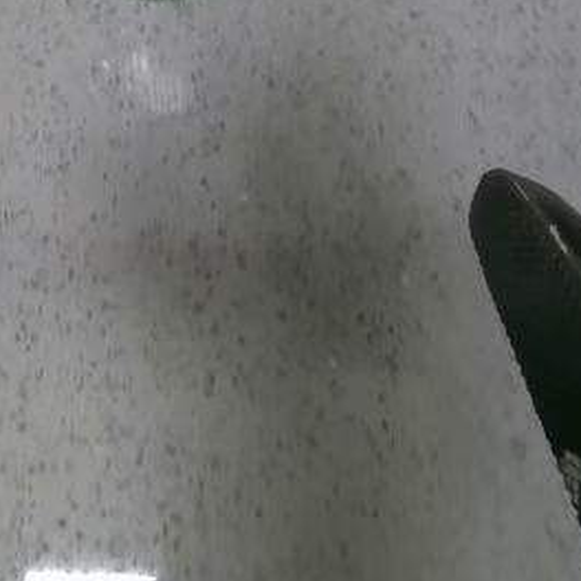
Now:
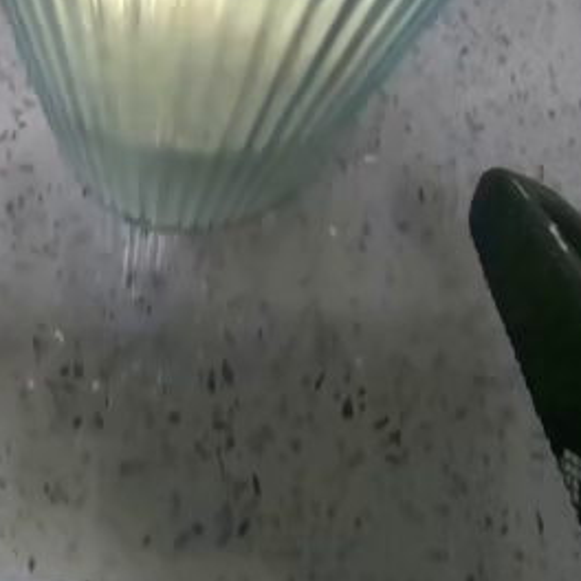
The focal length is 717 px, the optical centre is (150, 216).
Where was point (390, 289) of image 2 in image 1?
[293, 19]
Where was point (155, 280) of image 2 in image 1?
[156, 30]
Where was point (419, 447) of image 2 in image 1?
[313, 99]
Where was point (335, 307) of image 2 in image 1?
[261, 32]
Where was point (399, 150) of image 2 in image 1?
out of view
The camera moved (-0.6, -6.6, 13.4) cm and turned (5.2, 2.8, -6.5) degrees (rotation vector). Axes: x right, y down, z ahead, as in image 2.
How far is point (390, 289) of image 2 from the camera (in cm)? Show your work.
Same point in image 1: (293, 19)
Lens distortion: small
Without the rotation = (293, 19) rotated by (-5.2, -2.8, 6.5) degrees = (272, 104)
Parallax in y = 104 - 289 = -185 px
Pixels from centre = 104 - 216 = -112 px
Depth = (focal length * move down - pixels from centre * move ahead) / parallax = (717 * (-6.6) - (-112) * 13.4) / (-185) = (-4732.2 - (-1500.8)) / (-185) = -3231.4 / (-185) = 17.5 cm
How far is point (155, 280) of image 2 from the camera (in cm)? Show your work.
Same point in image 1: (156, 30)
Lens distortion: small
Without the rotation = (156, 30) rotated by (-5.2, -2.8, 6.5) degrees = (138, 98)
Parallax in y = 98 - 280 = -182 px
Pixels from centre = 98 - 216 = -118 px
Depth = (focal length * move down - pixels from centre * move ahead) / parallax = (717 * (-6.6) - (-118) * 13.4) / (-182) = (-4732.2 - (-1581.2)) / (-182) = -3151 / (-182) = 17.3 cm
